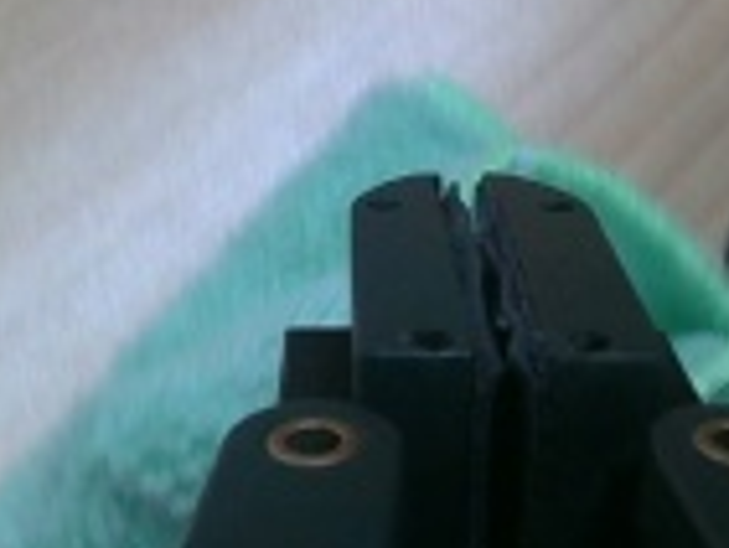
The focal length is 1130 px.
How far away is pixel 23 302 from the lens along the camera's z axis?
0.181 m

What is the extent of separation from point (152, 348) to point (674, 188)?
9.8cm

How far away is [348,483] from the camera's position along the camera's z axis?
7.4 centimetres

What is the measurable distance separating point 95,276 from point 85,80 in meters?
0.035

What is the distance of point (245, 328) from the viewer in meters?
0.181

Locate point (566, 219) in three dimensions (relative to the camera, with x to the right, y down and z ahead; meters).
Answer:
(0.020, -0.005, 0.113)

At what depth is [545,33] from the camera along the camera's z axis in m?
0.211

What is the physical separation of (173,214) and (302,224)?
0.071 ft

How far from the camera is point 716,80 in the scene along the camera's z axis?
21.4 centimetres

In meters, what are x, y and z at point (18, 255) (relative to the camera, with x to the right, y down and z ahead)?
(-0.056, -0.003, 0.183)

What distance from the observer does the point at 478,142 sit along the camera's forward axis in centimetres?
19.6

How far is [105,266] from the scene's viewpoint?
0.607 ft

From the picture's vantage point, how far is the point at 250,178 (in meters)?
0.193
